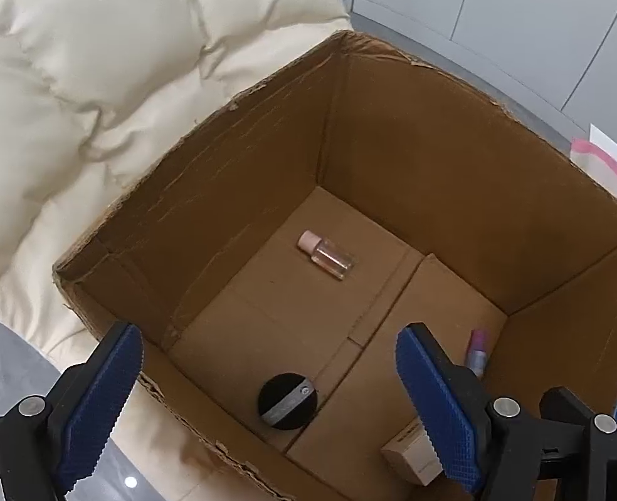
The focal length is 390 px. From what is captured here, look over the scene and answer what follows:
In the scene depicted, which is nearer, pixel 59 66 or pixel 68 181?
pixel 59 66

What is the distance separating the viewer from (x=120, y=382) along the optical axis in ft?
0.295

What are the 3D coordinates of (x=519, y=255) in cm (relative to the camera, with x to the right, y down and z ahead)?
(20.4, 0.7, 33.1)

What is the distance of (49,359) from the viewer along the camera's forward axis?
0.256 m

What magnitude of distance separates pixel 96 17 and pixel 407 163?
305 mm

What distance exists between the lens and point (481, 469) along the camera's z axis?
6.4cm

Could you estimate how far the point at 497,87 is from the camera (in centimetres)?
118.6

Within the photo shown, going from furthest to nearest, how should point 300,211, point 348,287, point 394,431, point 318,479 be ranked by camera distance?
1. point 300,211
2. point 348,287
3. point 394,431
4. point 318,479

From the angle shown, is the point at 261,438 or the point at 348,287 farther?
the point at 348,287

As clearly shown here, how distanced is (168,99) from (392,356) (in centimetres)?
34.0

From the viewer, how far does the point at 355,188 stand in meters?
0.419

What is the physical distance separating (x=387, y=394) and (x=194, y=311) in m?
0.208

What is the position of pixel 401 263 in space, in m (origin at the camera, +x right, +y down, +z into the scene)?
(0.104, 0.016, 0.421)

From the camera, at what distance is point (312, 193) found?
0.451 metres

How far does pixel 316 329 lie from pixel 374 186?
0.158 meters

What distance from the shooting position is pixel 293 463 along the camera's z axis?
0.315 meters

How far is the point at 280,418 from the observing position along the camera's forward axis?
324mm

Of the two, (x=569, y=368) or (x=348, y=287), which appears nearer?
(x=569, y=368)

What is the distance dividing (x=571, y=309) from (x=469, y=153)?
0.164m

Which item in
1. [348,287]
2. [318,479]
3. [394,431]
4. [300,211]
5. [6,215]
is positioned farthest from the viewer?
[300,211]

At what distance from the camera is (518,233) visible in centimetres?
31.4

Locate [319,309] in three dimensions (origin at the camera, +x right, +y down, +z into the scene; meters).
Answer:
(0.012, 0.060, 0.390)

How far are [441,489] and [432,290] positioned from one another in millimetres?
211
